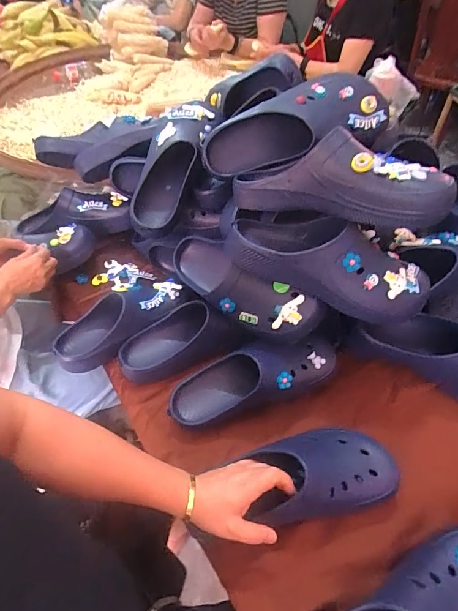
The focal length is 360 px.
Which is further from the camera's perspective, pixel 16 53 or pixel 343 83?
pixel 16 53

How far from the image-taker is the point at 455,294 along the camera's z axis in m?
0.635

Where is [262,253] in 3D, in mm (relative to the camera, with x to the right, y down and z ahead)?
(48, -73, 510)

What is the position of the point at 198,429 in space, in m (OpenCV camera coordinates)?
(-0.049, 0.200, 0.587)

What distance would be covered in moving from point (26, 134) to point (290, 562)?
1.444 meters

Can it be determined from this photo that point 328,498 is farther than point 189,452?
No

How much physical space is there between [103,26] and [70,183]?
1425 mm

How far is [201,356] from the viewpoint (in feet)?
2.097

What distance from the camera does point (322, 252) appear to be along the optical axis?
48.1 cm

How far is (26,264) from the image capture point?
0.690m

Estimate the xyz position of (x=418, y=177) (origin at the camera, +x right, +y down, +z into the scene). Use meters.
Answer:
(0.232, -0.157, 0.445)

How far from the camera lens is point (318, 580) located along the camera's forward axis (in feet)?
1.476

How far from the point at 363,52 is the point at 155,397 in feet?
4.251

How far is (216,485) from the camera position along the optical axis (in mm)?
440

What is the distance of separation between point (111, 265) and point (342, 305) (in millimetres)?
551

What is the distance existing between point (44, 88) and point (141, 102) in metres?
0.578

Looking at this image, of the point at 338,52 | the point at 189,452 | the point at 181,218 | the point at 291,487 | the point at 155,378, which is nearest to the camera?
the point at 291,487

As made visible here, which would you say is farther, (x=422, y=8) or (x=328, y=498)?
(x=422, y=8)

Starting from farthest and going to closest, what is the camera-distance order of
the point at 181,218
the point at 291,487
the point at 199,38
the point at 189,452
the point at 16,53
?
the point at 16,53 → the point at 199,38 → the point at 181,218 → the point at 189,452 → the point at 291,487

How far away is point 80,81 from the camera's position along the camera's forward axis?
161.8 cm

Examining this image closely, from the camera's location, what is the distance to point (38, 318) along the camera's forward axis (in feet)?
3.000

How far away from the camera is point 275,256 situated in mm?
505

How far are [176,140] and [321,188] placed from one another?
1.076 feet
